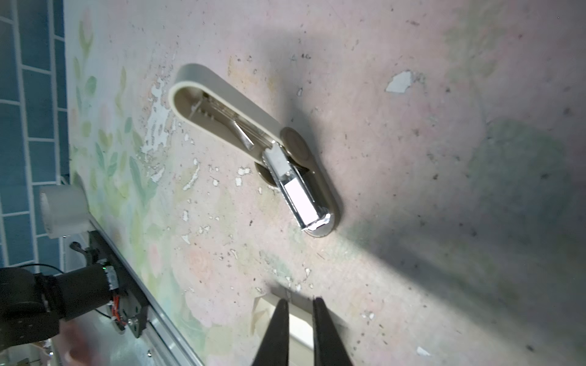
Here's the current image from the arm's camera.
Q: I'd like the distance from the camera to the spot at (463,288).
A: roughly 0.10 meters
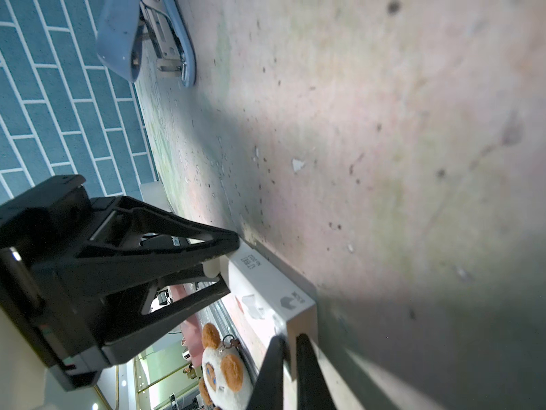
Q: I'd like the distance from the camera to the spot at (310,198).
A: roughly 0.08 meters
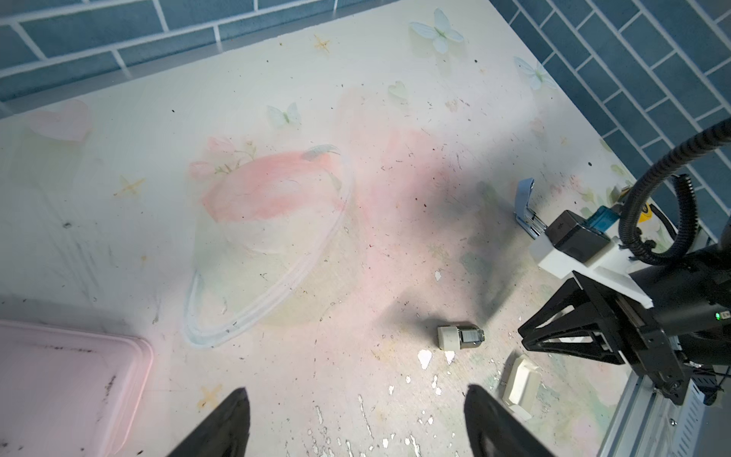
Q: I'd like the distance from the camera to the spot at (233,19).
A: roughly 0.36 meters
